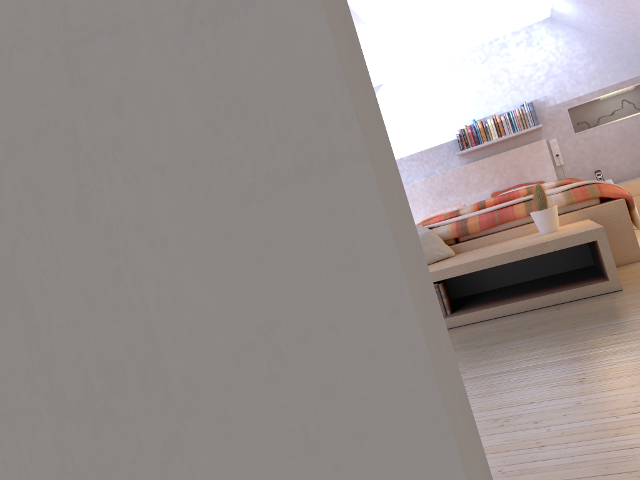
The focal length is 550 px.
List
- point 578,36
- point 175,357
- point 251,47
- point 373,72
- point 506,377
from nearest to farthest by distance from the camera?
point 251,47 < point 175,357 < point 506,377 < point 578,36 < point 373,72

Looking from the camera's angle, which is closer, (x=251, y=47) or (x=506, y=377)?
(x=251, y=47)

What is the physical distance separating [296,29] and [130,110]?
357 mm

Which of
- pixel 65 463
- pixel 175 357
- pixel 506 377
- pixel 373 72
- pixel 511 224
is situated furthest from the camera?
pixel 373 72

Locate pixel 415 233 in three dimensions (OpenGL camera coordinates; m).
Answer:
(0.18, 0.01, -1.07)

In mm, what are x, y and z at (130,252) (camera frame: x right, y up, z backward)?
(-365, -25, -1070)

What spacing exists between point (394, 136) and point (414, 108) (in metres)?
0.39

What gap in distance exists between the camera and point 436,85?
20.7 ft

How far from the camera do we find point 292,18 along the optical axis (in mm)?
917

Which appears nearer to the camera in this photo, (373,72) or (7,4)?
(7,4)

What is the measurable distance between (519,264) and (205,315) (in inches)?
101

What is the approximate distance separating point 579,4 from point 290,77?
5140mm

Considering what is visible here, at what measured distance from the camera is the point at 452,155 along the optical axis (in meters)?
6.31

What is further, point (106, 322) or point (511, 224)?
point (511, 224)

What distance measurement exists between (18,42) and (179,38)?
0.38m

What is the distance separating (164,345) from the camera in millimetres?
1064

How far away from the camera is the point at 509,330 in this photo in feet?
8.03

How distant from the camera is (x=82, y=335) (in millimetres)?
1130

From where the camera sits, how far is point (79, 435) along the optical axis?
116cm

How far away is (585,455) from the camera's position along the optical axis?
3.94 feet

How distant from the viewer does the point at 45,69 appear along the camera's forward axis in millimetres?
1099

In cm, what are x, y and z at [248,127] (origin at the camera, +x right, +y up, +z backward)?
(-12, 20, -96)

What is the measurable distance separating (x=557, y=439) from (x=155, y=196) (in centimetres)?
106
